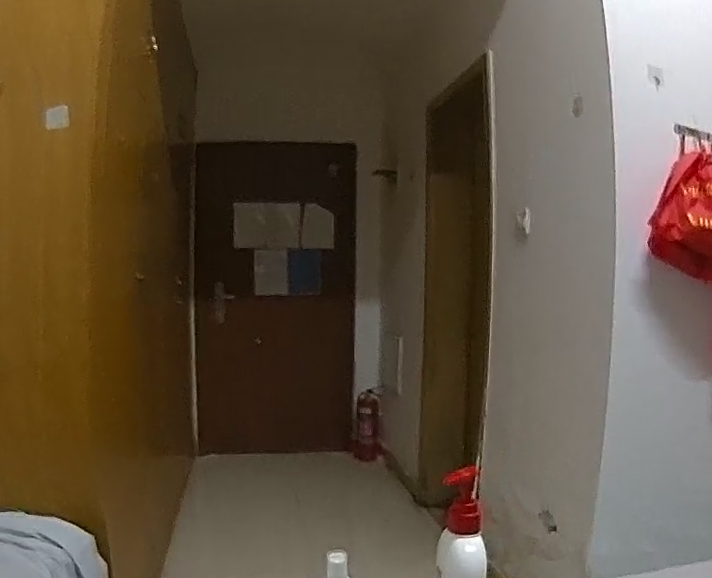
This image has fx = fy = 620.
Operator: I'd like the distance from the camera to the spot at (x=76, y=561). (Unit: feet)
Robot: 4.0 ft
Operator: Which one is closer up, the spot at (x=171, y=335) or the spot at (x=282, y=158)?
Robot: the spot at (x=171, y=335)
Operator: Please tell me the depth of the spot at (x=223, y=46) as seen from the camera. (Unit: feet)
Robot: 11.7 ft
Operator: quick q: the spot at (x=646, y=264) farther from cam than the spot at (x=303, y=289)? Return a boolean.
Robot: false
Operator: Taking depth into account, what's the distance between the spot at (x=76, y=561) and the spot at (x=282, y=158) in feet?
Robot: 10.3 ft
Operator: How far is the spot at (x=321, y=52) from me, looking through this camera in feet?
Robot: 12.3 ft
